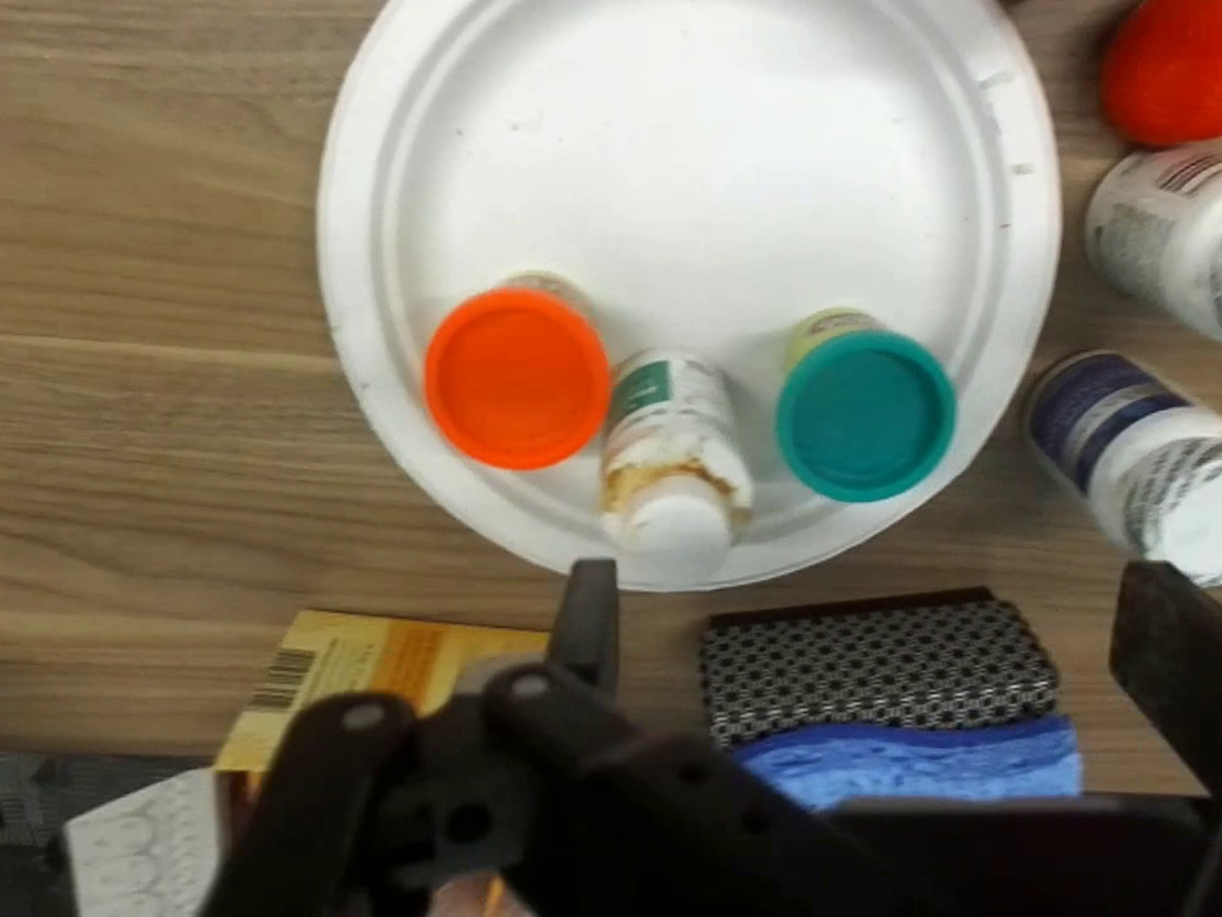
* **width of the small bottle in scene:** 3.9 centimeters
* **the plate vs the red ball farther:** the plate
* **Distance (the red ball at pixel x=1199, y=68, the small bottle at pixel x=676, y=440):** 16.5 centimeters
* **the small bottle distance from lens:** 24.1 centimeters
